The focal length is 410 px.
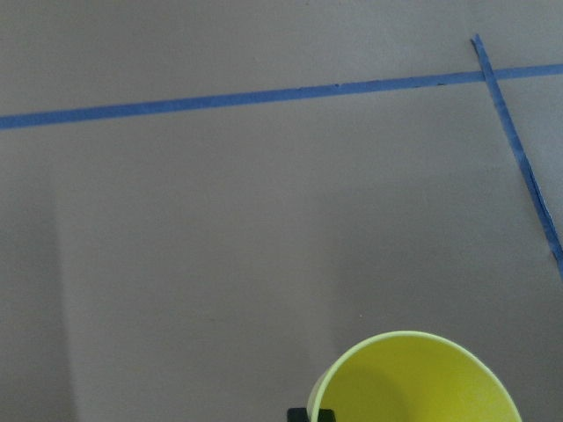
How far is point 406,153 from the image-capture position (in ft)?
1.021

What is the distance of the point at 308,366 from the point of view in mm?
256

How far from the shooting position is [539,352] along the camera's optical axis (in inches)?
11.01

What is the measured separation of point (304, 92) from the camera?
0.314m

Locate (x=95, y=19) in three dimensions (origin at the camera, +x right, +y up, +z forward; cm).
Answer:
(-14.0, 14.6, 30.6)

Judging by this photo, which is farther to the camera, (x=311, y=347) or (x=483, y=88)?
(x=483, y=88)

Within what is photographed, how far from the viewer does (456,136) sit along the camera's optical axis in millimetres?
322

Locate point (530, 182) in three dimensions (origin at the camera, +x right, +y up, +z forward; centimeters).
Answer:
(19.3, 2.4, 31.8)

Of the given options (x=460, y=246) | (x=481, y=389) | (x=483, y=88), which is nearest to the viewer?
(x=481, y=389)

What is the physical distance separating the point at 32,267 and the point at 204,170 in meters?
0.123

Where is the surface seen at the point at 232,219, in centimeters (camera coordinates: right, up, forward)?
(-3.3, -0.4, 27.7)

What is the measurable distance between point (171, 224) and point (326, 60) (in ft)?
0.582

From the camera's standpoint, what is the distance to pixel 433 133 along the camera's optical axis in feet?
1.048

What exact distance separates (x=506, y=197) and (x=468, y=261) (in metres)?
0.063

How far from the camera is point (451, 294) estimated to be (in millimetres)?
283

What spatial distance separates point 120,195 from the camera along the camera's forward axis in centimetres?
27.1

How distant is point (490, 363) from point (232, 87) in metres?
0.265

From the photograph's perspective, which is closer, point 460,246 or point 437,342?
point 437,342

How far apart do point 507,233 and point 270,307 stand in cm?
18.5

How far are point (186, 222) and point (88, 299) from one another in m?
0.075

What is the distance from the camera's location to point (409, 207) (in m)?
0.298

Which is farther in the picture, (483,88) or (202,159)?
(483,88)

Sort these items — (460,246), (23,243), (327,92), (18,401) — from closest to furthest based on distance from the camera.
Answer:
(18,401) < (23,243) < (460,246) < (327,92)
